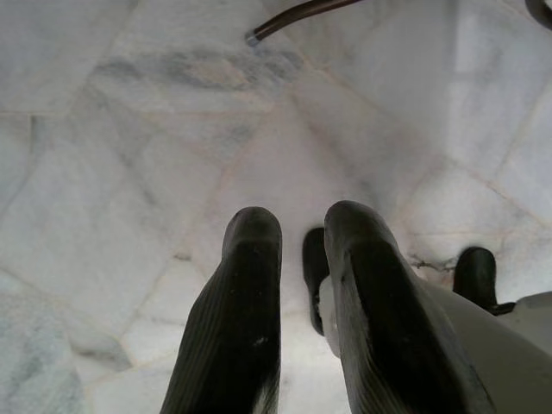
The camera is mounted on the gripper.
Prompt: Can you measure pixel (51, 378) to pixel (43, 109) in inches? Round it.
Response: 20

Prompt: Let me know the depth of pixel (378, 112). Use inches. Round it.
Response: 26

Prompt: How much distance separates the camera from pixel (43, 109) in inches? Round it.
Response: 26

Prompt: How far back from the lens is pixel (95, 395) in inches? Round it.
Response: 26

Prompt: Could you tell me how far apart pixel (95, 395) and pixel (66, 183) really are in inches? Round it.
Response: 16

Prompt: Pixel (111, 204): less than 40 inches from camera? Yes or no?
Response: Yes

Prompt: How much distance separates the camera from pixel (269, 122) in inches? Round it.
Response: 26

